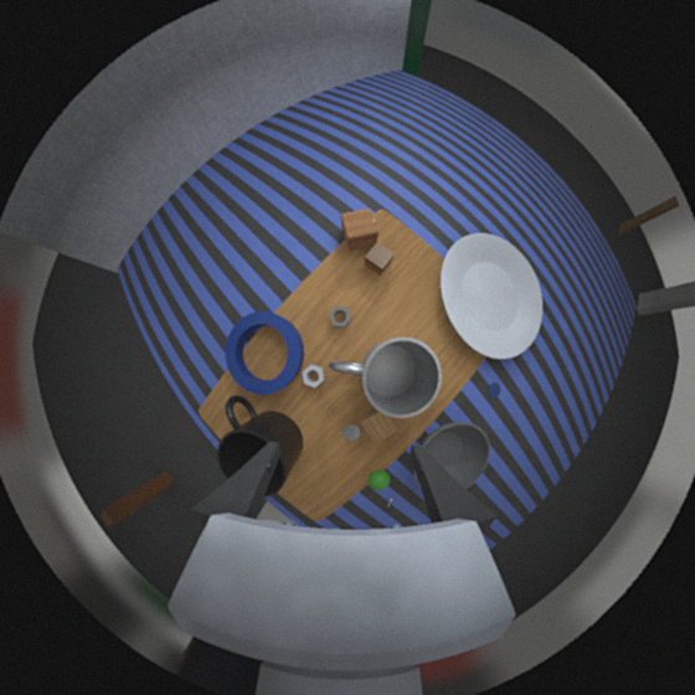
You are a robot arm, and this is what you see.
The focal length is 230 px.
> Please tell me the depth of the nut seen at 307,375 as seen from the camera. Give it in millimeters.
I'd estimate 294 millimeters.
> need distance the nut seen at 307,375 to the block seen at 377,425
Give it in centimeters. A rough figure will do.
Straight line: 11 centimeters.
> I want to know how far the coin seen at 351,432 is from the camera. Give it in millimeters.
The coin seen at 351,432 sits about 299 millimeters away.
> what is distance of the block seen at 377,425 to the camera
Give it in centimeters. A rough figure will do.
Looks like 27 centimeters.
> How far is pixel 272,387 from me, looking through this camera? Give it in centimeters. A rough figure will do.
Roughly 28 centimeters from the viewpoint.
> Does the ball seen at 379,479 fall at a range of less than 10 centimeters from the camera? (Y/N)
N
